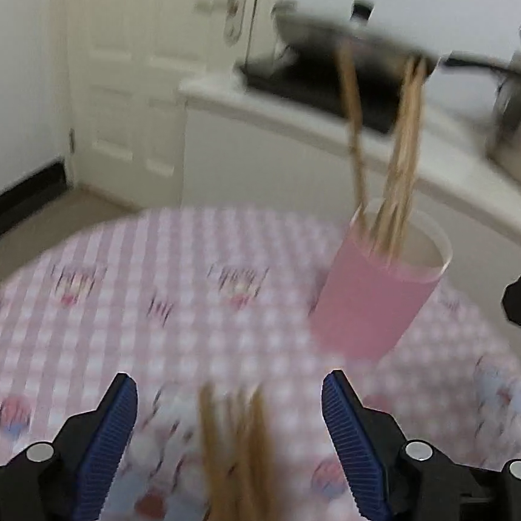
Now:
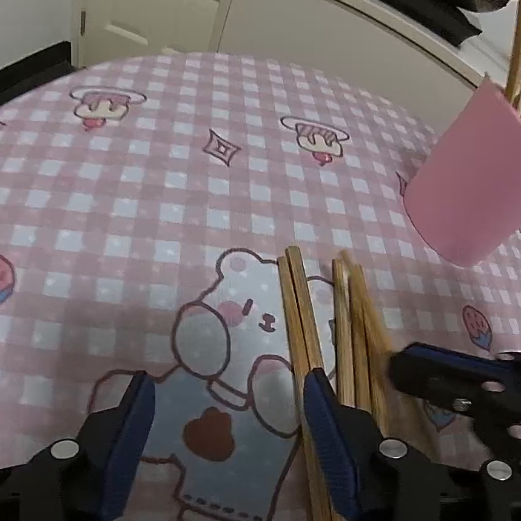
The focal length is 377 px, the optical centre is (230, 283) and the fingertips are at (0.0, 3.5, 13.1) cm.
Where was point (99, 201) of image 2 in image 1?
[78, 361]
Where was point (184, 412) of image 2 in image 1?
[135, 493]
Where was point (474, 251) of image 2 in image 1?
[375, 351]
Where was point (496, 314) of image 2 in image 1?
[402, 396]
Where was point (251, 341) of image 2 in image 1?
[177, 449]
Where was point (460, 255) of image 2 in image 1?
[364, 354]
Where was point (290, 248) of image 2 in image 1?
[207, 382]
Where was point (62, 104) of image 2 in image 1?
[47, 282]
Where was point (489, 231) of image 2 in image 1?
[376, 336]
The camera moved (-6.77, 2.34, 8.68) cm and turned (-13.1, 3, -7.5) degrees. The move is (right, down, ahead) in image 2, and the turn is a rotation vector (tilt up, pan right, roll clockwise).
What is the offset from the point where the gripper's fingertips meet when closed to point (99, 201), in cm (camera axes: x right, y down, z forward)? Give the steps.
In image 1: (78, 361)
Lens distortion: too large to triangulate
Depth: about 18.0 cm
Right of the camera: about -6.6 cm
Down from the camera: about -4.2 cm
Offset = (right, down, depth) - fingertips = (-6.6, -4.2, 18.0) - (0.0, 3.5, 13.1) = (-6.6, -7.7, 4.9) cm
Would closing now pinch that exact spot? no
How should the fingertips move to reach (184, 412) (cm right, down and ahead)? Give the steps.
In image 1: (135, 493)
Lens distortion: too large to triangulate
Depth: about 14.0 cm
Right of the camera: about -1.8 cm
Down from the camera: about 5.0 cm
Offset = (right, down, depth) - fingertips = (-1.8, 5.0, 14.0) - (0.0, 3.5, 13.1) = (-1.8, 1.5, 0.9) cm
Would closing now pinch that exact spot? maybe
